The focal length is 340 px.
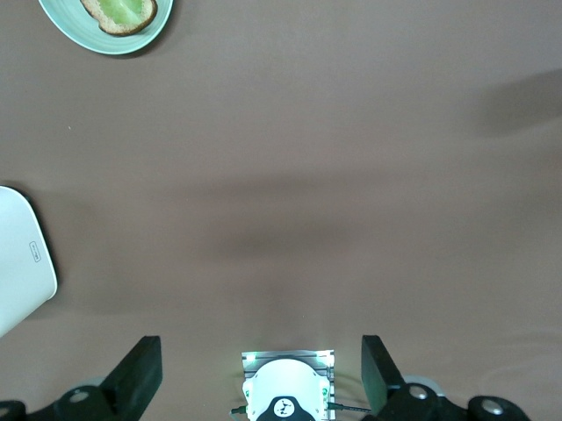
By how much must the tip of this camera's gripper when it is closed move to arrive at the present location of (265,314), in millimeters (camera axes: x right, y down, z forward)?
(-26, 140, 523)

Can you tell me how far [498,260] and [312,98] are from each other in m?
0.47

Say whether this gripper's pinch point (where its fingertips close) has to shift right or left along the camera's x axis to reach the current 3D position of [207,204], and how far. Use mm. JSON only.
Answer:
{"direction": "left", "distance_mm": 125}

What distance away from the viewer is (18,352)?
72.3 centimetres

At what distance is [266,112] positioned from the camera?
0.55 m

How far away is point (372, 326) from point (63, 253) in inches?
24.56

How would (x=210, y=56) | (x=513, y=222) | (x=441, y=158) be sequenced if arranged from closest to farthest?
(x=210, y=56) < (x=441, y=158) < (x=513, y=222)

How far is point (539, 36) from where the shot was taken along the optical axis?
0.51 metres

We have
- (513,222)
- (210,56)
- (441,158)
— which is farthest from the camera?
(513,222)

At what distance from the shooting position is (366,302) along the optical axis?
2.221 feet

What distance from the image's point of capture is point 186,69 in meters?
0.53

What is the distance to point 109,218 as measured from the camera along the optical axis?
24.29 inches

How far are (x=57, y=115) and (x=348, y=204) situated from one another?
0.51 meters

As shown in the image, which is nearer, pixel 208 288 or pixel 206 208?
pixel 206 208

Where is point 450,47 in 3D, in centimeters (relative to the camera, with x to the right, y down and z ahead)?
(25.7, -25.7, 51.9)

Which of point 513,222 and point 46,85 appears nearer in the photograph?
point 46,85

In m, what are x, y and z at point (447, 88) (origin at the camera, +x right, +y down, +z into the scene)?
(0.261, -0.202, 0.539)

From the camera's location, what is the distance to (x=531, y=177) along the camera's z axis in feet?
1.93

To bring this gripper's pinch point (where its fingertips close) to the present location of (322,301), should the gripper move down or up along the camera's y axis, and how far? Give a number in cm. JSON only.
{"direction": "down", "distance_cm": 11.1}

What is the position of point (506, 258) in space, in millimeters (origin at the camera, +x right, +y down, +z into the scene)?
(424, 84, 643)

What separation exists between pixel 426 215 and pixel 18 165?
2.367ft

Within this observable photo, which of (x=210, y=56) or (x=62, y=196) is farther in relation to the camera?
(x=62, y=196)

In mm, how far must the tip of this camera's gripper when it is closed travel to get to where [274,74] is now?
465

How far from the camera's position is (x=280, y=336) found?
2.315 feet

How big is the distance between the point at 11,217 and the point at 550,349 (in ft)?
3.48

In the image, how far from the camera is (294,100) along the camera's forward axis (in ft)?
1.79

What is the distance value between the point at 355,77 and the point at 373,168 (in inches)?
5.99
